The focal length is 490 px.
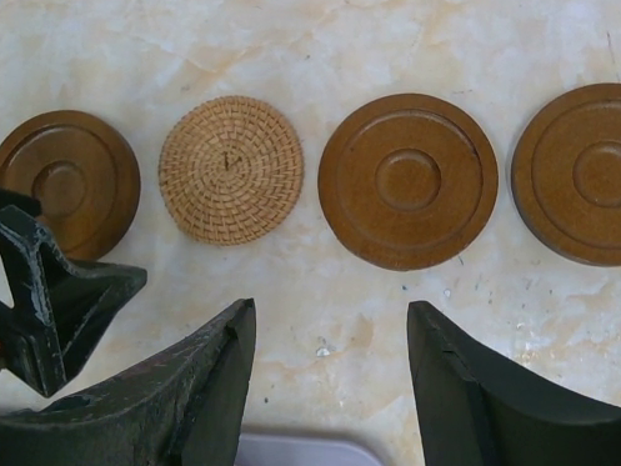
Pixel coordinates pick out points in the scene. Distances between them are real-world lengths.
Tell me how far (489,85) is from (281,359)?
216 millimetres

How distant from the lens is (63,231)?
336 mm

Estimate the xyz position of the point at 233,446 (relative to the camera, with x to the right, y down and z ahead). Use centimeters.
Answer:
(-1.9, 5.3, 12.2)

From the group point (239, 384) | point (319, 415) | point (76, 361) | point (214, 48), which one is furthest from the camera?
point (214, 48)

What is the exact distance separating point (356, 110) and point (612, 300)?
19.1 centimetres

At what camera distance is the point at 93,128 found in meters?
0.34

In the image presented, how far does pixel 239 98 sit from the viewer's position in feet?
1.08

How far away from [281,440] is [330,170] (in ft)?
0.54

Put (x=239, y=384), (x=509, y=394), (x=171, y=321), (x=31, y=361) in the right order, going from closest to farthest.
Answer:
(x=509, y=394) < (x=239, y=384) < (x=31, y=361) < (x=171, y=321)

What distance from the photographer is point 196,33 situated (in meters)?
0.35

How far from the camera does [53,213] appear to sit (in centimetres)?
34.1

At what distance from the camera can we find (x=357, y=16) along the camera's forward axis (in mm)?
329

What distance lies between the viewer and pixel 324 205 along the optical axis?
0.30 m

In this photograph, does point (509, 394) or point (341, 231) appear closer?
point (509, 394)

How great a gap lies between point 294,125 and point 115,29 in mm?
154

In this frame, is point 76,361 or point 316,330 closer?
point 76,361

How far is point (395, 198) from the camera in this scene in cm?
30.0

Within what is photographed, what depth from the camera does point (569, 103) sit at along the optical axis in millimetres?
283

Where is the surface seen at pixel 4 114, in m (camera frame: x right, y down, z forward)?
(-0.220, -0.086, 0.368)

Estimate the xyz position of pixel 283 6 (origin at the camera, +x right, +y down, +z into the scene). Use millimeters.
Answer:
(-18, -155, 340)

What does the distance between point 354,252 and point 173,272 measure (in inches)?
4.72

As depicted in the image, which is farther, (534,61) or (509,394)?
(534,61)

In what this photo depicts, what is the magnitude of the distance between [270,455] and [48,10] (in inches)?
13.85
